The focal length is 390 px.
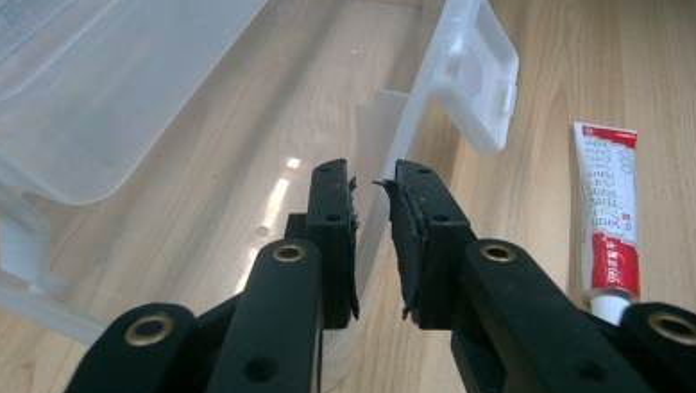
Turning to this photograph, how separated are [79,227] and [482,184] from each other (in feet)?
0.775

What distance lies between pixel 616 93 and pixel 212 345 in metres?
0.300

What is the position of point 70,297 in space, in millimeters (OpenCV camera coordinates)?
(-146, 53, 200)

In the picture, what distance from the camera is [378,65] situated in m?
0.290

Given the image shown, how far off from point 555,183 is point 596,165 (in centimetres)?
2.6

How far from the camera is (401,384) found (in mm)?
172

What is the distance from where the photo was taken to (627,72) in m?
0.275

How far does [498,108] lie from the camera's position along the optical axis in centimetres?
18.8

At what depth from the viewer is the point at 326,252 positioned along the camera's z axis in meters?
0.082

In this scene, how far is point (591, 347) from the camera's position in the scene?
53 mm

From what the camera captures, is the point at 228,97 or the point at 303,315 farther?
the point at 228,97

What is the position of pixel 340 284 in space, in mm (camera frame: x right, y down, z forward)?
(-2, 19, 82)

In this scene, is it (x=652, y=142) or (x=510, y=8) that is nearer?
(x=652, y=142)

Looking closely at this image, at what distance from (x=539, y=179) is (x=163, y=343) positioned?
8.82 inches

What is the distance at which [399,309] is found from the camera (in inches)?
7.48

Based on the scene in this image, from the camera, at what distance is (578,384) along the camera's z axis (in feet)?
0.156

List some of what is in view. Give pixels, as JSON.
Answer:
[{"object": "thin wall", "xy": [394, 154]}]

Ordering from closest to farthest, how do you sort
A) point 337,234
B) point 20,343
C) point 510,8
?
1. point 337,234
2. point 20,343
3. point 510,8
